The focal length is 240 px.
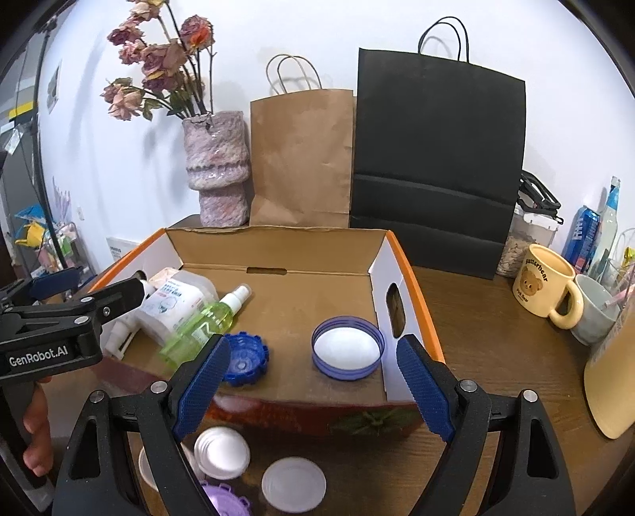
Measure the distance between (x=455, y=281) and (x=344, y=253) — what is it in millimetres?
176

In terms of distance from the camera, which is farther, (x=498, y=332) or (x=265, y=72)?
(x=265, y=72)

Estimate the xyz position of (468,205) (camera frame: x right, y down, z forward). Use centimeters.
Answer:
(21.8, -8.9, 28.7)

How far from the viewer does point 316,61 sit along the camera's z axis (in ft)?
1.07

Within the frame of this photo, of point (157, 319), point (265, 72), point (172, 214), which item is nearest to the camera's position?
point (157, 319)

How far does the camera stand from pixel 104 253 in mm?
951

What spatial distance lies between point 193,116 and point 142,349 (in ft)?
1.28

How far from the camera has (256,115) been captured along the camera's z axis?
38.7 centimetres

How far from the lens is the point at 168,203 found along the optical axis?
0.62 metres

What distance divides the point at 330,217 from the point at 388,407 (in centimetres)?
33.4

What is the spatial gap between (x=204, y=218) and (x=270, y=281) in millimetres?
246

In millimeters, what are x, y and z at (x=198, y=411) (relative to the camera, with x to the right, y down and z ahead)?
(-42, 51, 70)

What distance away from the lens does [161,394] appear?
0.202 feet

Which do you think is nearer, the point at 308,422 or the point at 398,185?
the point at 308,422

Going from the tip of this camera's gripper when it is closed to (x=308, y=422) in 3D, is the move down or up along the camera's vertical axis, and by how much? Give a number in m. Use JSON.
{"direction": "down", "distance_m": 0.057}

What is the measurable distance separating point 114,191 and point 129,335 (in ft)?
2.78

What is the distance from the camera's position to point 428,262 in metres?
0.35

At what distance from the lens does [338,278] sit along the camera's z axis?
0.32 metres

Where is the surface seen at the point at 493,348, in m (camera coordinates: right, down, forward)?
(0.201, 0.090, 0.208)

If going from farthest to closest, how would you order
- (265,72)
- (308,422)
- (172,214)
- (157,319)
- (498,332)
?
(172,214) > (265,72) > (498,332) > (157,319) > (308,422)

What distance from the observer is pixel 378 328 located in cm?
22.5

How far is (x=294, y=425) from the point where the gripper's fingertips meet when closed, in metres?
0.07

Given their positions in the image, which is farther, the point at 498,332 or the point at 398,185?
the point at 398,185

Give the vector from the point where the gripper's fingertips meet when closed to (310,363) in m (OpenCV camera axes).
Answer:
(-0.004, 0.050, 0.081)

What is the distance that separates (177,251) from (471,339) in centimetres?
41.6

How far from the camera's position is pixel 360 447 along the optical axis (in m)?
0.14

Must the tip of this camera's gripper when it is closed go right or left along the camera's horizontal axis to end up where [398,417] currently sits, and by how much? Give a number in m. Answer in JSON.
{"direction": "right", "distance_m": 0.049}
